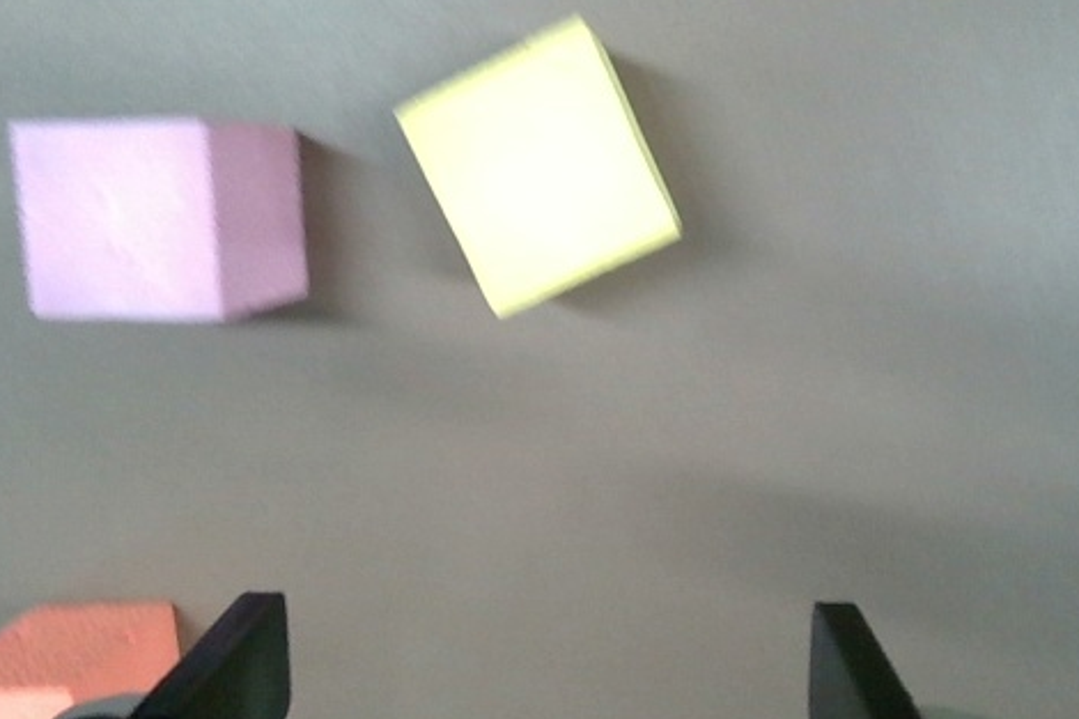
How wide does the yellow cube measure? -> 60 mm
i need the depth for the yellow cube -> 251 mm
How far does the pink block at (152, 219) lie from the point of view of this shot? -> 266 mm
